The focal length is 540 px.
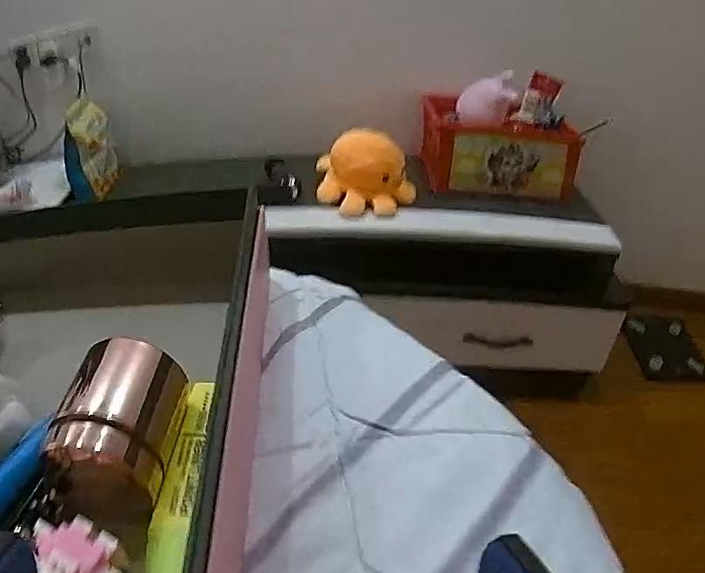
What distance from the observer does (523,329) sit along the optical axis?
108.8 cm

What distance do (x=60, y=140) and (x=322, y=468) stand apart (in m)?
1.290

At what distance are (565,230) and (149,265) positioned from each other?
930 millimetres

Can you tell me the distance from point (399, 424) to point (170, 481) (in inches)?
3.70

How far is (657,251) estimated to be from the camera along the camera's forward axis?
1445 millimetres

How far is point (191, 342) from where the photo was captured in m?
0.253

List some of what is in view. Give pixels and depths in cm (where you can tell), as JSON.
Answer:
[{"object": "orange plush", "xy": [365, 174], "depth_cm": 100.0}, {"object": "yellow highlighter", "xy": [179, 489], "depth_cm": 16.7}, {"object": "pink box", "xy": [240, 453]}, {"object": "rose-gold can", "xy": [116, 418], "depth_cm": 15.9}]

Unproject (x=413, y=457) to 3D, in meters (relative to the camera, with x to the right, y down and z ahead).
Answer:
(0.025, 0.065, 0.201)

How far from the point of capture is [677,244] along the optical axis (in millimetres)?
1429

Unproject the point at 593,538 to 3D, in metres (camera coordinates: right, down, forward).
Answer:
(0.098, 0.090, 0.177)

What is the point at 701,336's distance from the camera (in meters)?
1.435

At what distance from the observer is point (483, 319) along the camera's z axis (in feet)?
3.519

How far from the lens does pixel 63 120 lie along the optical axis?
3.765 ft

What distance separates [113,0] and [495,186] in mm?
928

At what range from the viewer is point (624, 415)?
115.9cm

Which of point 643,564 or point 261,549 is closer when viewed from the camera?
point 261,549

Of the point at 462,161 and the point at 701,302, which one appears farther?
the point at 701,302

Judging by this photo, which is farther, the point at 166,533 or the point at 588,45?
the point at 588,45
